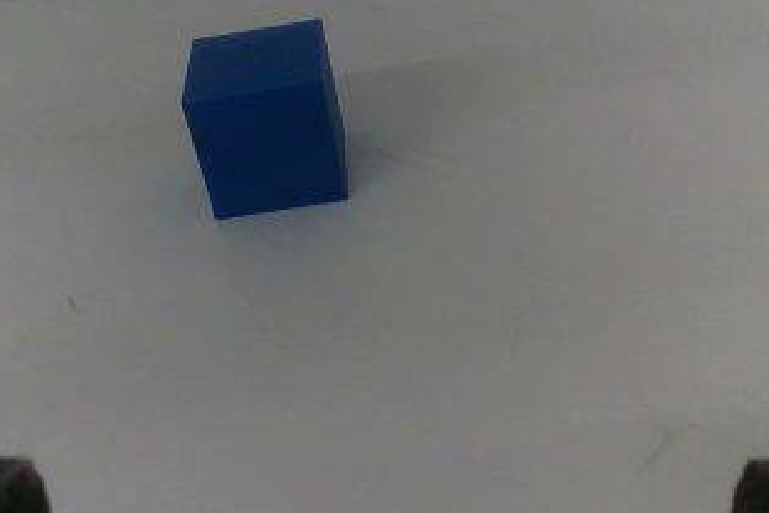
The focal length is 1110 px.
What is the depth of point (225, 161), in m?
0.408
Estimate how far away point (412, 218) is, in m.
0.403
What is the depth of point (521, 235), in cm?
38.3
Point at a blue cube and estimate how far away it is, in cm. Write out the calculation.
Pixel: (260, 102)
Edges: (248, 33), (278, 208)
Span in the image = sqrt((278 - 248)^2 + (208 - 33)^2) = 178 px
Actual span: about 6.9 cm
Distance from the camera = focal length * actual span / span in the image = 1110 * 6.9 / 178 = 43.0 cm
